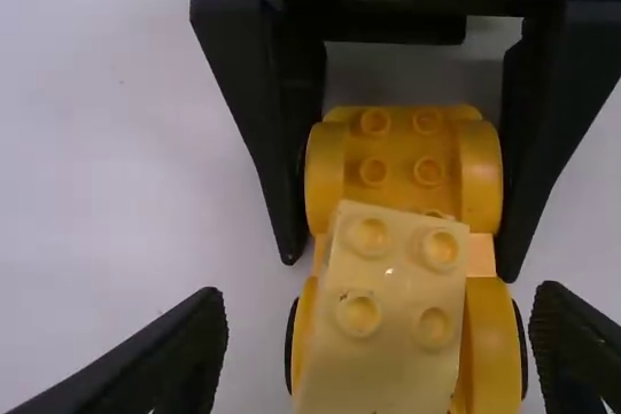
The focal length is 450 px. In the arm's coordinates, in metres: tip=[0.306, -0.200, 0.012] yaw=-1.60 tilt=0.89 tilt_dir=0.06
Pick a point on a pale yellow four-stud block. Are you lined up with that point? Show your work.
Pale yellow four-stud block: pixel (397, 309)
Going straight down, the gripper lands at: (381, 311)
Error right in the image ≈ 0.004 m
Error up in the image ≈ 0.000 m
Image right, in the arm's axes = (cos(yaw), sin(yaw)) = (cos(-1.60), sin(-1.60)) = (-0.029, -1.000)
Image up, in the arm's axes = (-sin(yaw), cos(yaw)) = (1.000, -0.029)
Move = error right × image right + error up × image up = 0.004 × (-0.029, -1.000) + 0.000 × (1.000, -0.029) = (0.000, -0.004) m
Goal = tip + move = (0.306, -0.200) + (0.000, -0.004) = (0.306, -0.204) m
Length of the move = √(0.000² + (-0.004)²) = 0.004 m
Lined up (within 0.02 m)? 0.004 < 0.02, so yes
